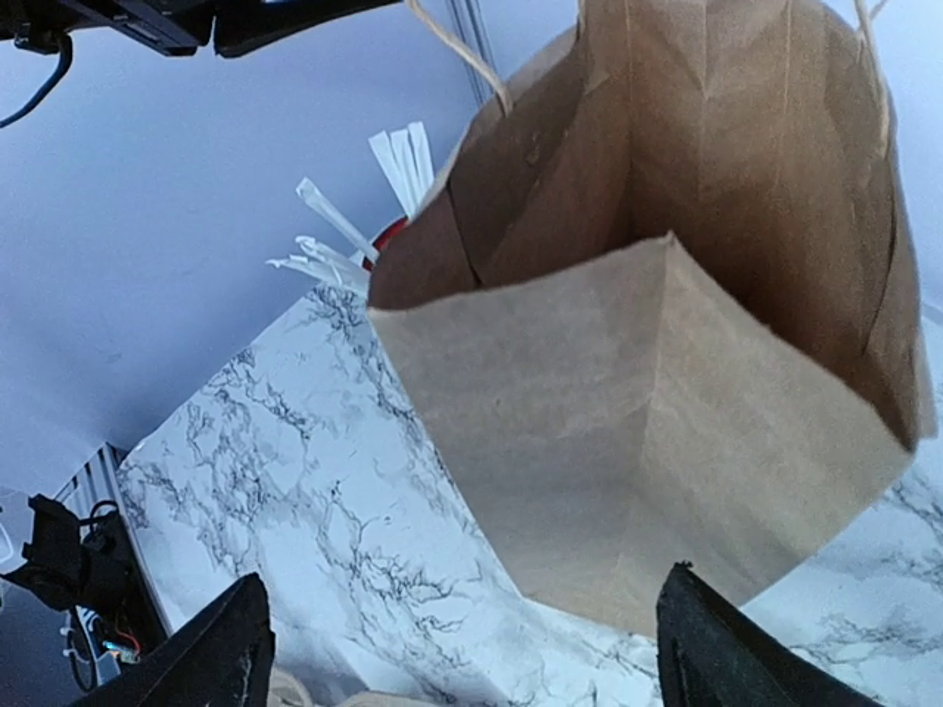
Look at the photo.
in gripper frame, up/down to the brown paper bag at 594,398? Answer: Up by 2.6 cm
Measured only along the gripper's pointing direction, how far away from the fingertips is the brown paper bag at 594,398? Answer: About 3.8 cm
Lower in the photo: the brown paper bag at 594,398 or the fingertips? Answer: The fingertips
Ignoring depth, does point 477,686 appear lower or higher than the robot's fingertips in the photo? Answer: Lower
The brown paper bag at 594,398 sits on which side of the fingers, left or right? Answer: Right
